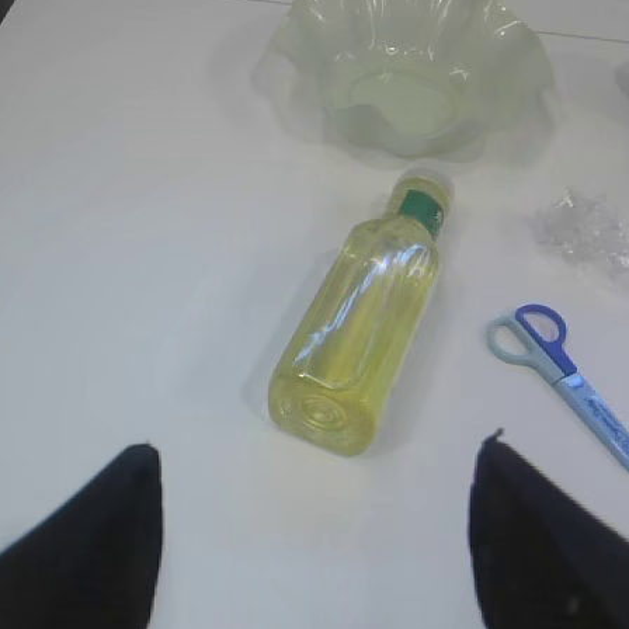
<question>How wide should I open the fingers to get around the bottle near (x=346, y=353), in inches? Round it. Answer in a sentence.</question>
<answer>From the image, the width of the bottle near (x=346, y=353) is estimated at 2 in.</answer>
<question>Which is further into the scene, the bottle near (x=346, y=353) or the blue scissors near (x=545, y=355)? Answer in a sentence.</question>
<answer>As for the bottle near (x=346, y=353) and the blue scissors near (x=545, y=355), the farther away is the blue scissors.</answer>
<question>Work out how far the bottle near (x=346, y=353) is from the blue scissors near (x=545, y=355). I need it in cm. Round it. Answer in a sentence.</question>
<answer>Going straight from the bottle near (x=346, y=353) to the blue scissors near (x=545, y=355) covers 15 cm.</answer>
